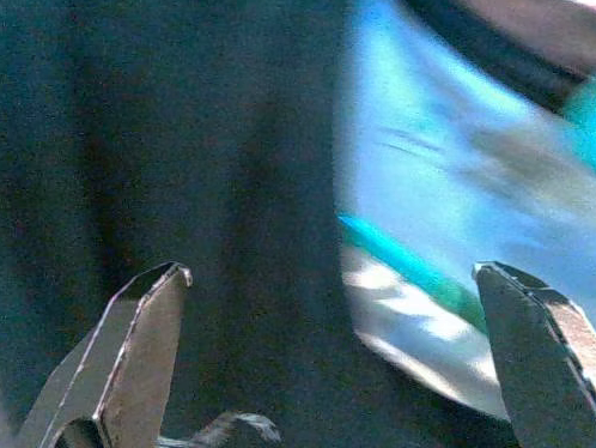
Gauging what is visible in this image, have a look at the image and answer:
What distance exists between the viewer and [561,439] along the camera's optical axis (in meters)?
0.074

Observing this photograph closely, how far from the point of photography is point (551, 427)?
78mm

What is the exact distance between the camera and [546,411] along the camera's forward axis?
0.079 m

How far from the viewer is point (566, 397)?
7.4 centimetres

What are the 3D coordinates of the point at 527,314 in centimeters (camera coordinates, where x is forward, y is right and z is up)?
(8.9, 4.2, -1.7)

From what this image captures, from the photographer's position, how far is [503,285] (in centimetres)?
10.1

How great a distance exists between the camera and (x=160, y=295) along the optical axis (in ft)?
0.302

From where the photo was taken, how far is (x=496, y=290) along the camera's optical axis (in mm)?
105

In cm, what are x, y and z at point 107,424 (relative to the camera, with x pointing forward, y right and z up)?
(6.9, -2.7, -2.8)

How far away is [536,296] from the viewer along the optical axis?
0.290ft

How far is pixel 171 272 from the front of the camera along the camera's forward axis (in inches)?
3.84
